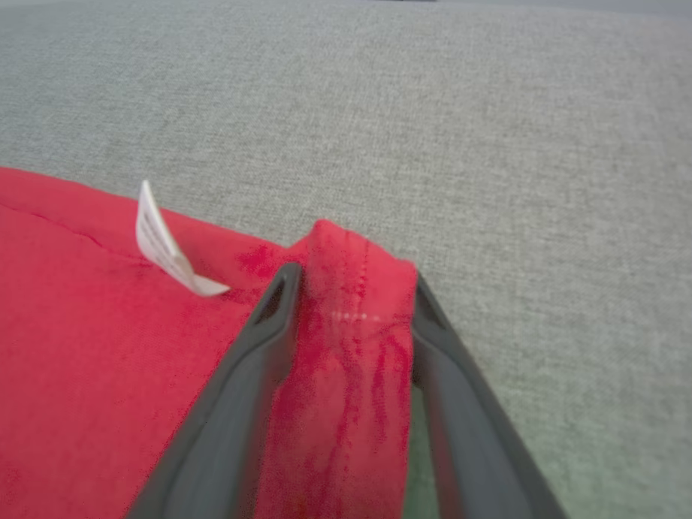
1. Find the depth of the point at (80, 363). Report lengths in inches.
That's 4.0 in.
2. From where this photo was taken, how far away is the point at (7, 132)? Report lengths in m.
It's roughly 0.163 m from the lens.
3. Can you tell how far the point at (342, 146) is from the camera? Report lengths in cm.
That's 13.5 cm.
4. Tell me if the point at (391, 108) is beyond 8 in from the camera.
Nope.
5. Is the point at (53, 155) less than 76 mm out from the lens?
Nope.
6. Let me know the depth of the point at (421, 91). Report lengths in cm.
About 14.6 cm from the camera.
